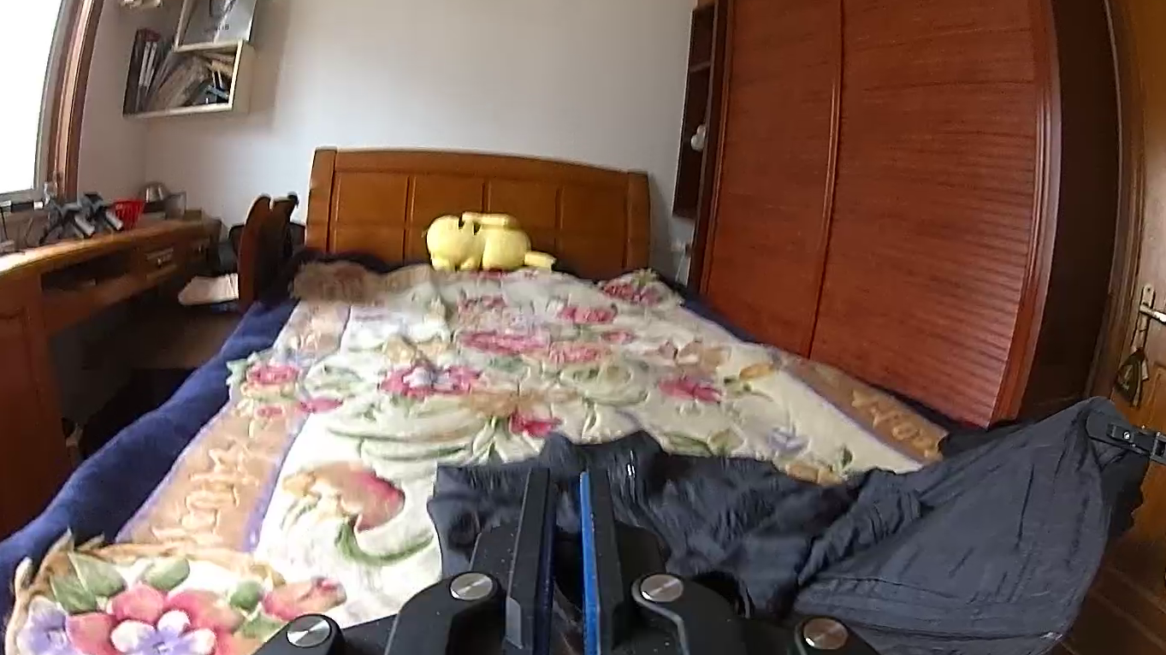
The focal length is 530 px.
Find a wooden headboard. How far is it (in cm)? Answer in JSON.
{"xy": [375, 203], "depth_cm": 192.6}
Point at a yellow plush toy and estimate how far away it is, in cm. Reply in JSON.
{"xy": [475, 241], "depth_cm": 185.0}
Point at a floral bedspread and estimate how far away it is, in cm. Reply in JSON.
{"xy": [293, 504], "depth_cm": 54.7}
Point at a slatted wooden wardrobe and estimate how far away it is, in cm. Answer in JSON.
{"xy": [912, 172], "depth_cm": 103.1}
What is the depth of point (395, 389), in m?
0.918
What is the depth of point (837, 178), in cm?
129.7
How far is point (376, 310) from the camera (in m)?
1.439
